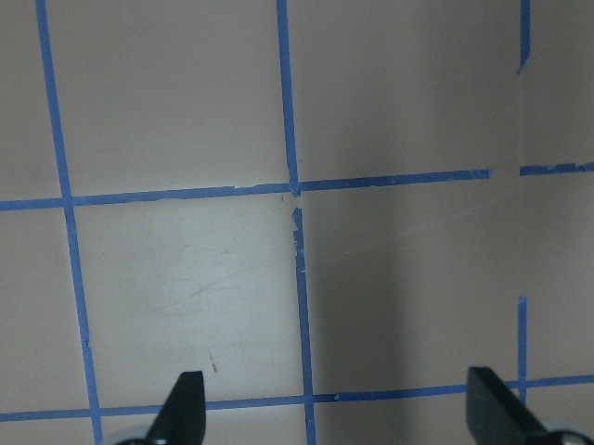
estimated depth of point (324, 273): 464 millimeters
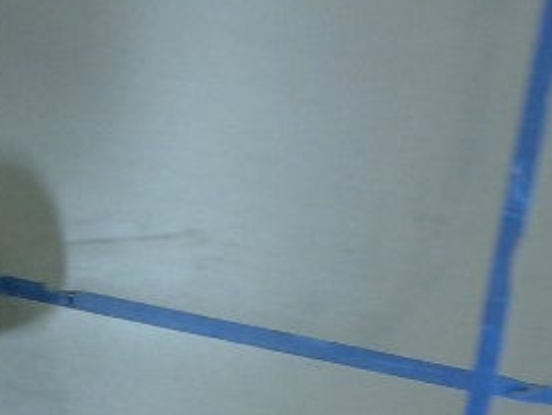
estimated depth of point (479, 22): 321 millimeters
